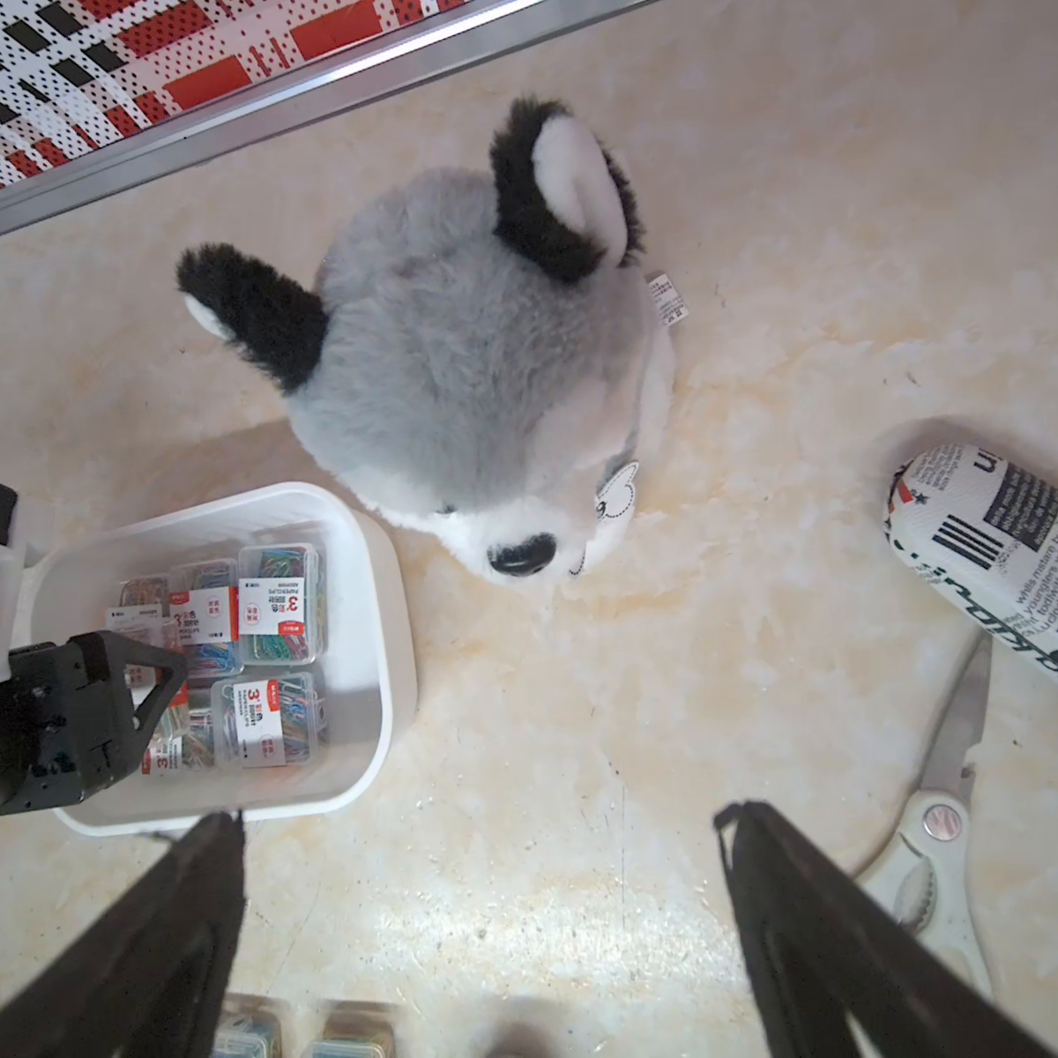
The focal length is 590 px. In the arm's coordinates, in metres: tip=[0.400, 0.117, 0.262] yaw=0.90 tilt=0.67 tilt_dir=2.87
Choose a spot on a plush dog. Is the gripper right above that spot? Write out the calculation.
Plush dog: pixel (471, 358)
Where the gripper would land: (615, 684)
Error right in the image ≈ -0.014 m
Error up in the image ≈ 0.093 m
Image right, in the arm's axes = (cos(yaw), sin(yaw)) = (cos(0.90), sin(0.90)) = (0.622, 0.783)
Image up, in the arm's axes = (-sin(yaw), cos(yaw)) = (-0.783, 0.622)
Move = error right × image right + error up × image up = -0.014 × (0.622, 0.783) + 0.093 × (-0.783, 0.622) = (-0.082, 0.047) m
Target = tip + move = (0.400, 0.117) + (-0.082, 0.047) = (0.318, 0.164) m
Distance to move = √((-0.082)² + 0.047²) = 0.095 m
Lined up (within 0.02 m)? 0.095 ≥ 0.02, so no
